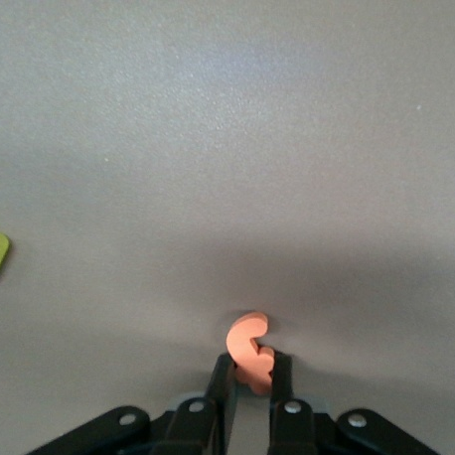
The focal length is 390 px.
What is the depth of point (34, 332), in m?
0.161
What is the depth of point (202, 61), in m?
0.146
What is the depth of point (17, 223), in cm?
15.5
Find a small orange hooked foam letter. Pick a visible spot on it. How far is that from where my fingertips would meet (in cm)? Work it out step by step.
Where the fingertips would meet: at (256, 379), depth: about 16.4 cm
Small orange hooked foam letter: at (250, 356), depth: about 15.1 cm
Forward = object depth - fingertip depth = 15.1 - 16.4 = -1.3 cm
Right of the fingertips: about -0.1 cm
Down from the fingertips: about -1.4 cm
Straight-line distance = sqrt(forward^2 + right^2 + down^2) = sqrt((-1.3)^2 + (-0.1)^2 + (-1.4)^2) = 1.9 cm
